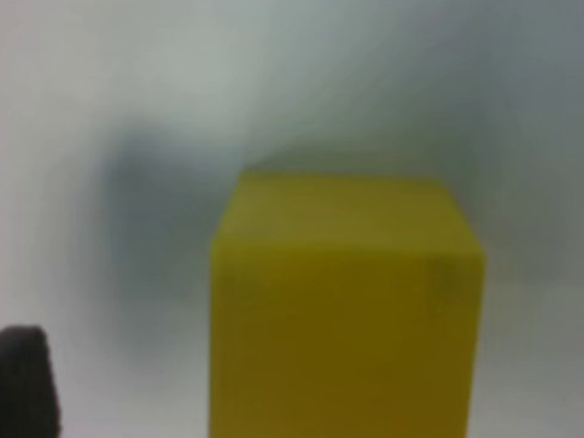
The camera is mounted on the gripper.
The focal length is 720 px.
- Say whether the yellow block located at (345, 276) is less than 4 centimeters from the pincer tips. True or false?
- True
